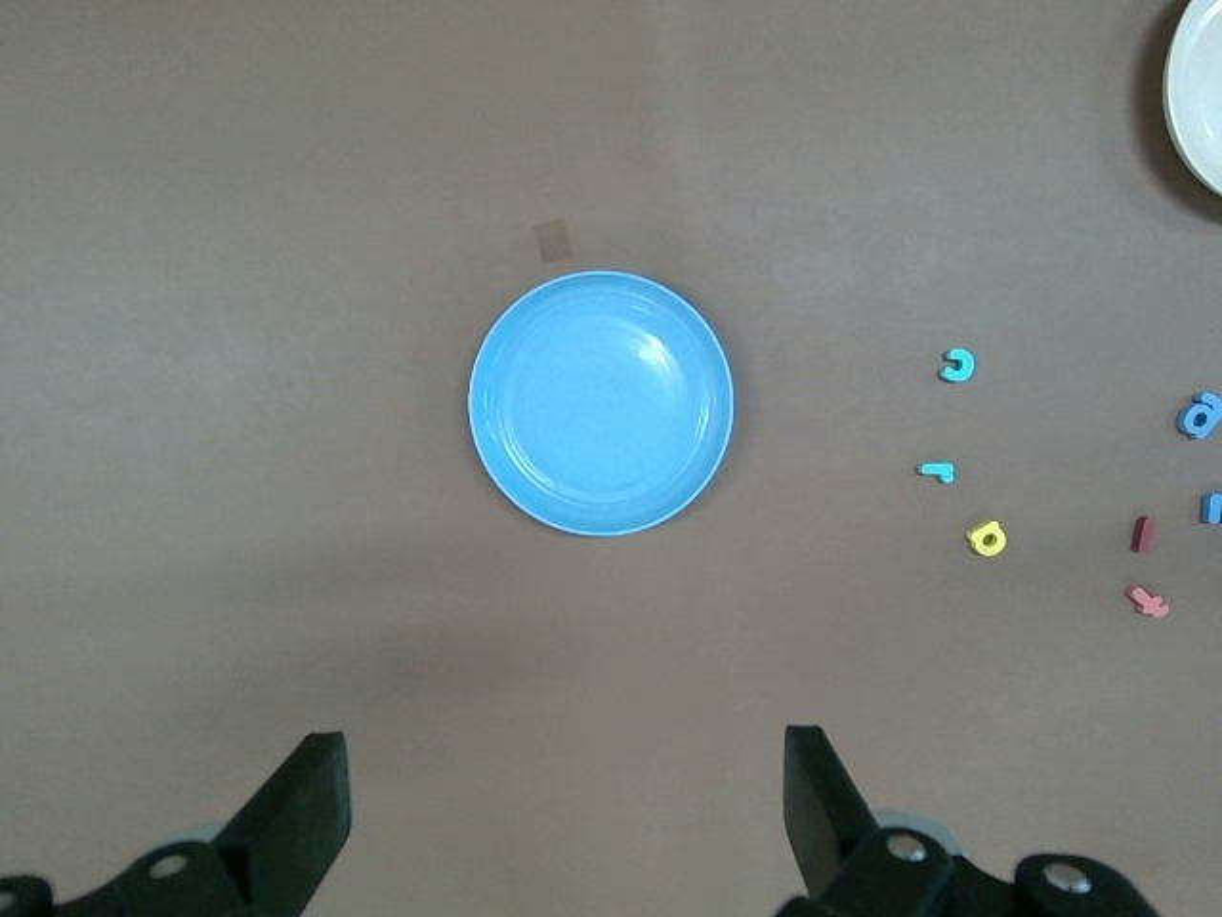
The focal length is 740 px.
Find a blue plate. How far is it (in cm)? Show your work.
Position in the image: (600, 404)
Edge pixels: (466, 404), (734, 404)
Size in pixels = 734 − 466 = 268 px
Actual size ≈ 20.0 cm
Depth = focal length × actual size ÷ size in pixels = 740 × 20.0 ÷ 268 = 55.2 cm
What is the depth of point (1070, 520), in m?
0.59
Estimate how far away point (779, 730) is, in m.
0.61
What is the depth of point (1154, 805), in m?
0.61
